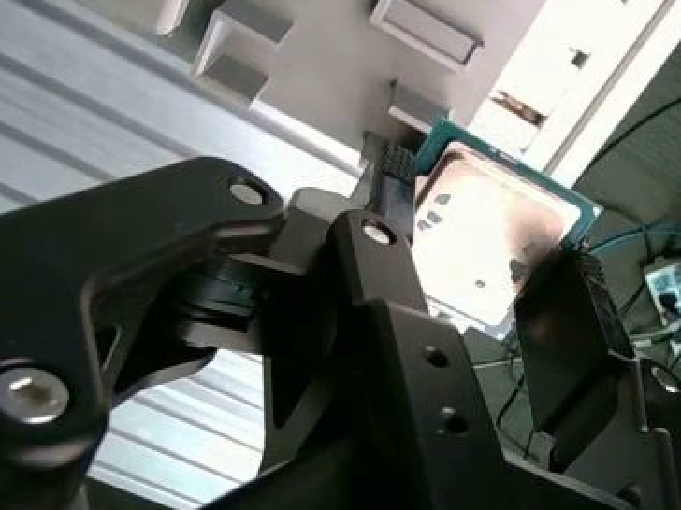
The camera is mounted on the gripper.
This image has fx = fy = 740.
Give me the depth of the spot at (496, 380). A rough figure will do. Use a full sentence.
The spot at (496, 380) sits 156cm from the camera.
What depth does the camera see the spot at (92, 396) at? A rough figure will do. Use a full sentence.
The spot at (92, 396) appears at a camera distance of 7cm.
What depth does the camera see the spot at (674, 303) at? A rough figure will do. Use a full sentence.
Relative to the camera, the spot at (674, 303) sits at a depth of 136cm.
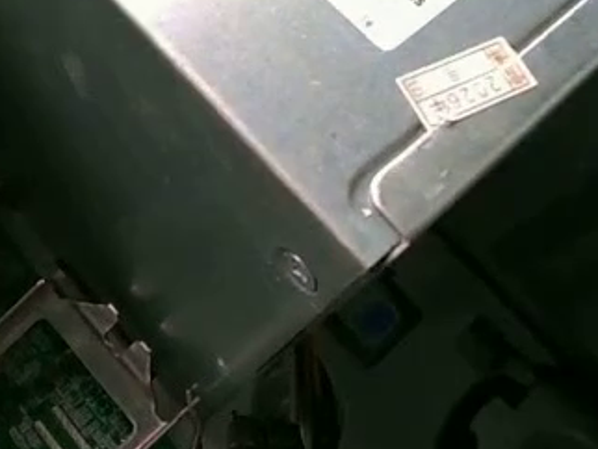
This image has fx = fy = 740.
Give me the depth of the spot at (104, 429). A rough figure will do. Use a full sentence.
The spot at (104, 429) sits 19cm from the camera.
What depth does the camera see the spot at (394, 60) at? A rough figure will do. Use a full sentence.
The spot at (394, 60) appears at a camera distance of 8cm.
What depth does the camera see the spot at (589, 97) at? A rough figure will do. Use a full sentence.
Relative to the camera, the spot at (589, 97) sits at a depth of 17cm.
